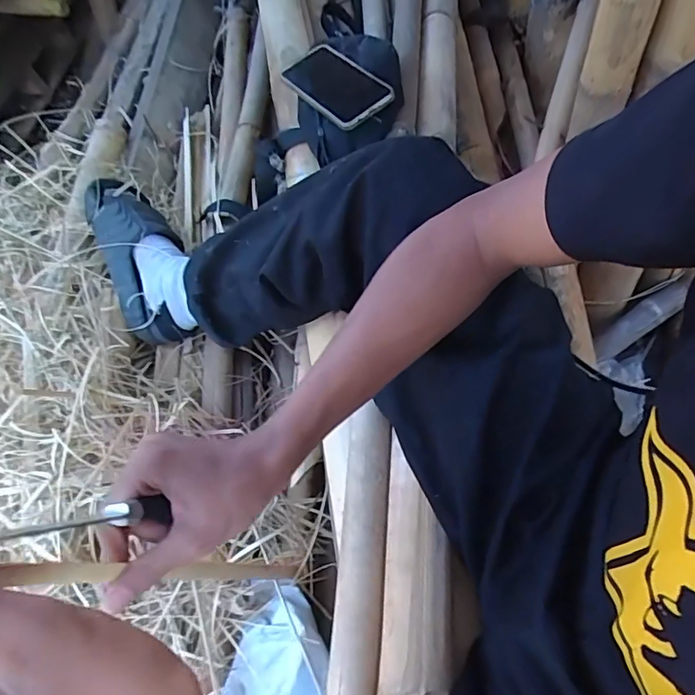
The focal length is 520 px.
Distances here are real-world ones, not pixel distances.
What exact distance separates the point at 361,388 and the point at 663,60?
516mm

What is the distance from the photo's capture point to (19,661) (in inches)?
6.14

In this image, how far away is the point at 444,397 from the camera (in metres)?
0.414

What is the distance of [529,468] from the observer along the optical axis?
15.50 inches

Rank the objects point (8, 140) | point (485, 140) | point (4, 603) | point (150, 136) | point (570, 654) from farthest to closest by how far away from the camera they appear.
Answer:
point (8, 140) → point (150, 136) → point (485, 140) → point (570, 654) → point (4, 603)

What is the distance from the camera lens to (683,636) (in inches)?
9.01

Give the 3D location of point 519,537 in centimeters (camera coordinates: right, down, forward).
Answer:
(13.1, 14.5, 38.7)

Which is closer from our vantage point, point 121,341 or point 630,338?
point 121,341

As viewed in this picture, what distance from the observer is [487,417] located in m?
0.403

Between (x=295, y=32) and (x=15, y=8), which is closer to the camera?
(x=295, y=32)

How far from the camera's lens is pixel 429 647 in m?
0.383

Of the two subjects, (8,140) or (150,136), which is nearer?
(150,136)

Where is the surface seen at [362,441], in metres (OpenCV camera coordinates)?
(0.015, 0.090, 0.492)

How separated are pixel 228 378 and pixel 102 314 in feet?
0.626

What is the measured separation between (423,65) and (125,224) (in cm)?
47.6

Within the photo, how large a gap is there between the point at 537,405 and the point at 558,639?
6.40 inches

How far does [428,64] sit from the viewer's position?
757 millimetres

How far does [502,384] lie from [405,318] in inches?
4.04

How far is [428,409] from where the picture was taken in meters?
0.425

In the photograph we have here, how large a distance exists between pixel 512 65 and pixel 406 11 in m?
0.242

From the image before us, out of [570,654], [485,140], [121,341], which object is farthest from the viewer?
[485,140]

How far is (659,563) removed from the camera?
0.811 ft

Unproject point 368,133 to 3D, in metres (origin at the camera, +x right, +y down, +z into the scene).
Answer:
(0.027, -0.262, 0.640)
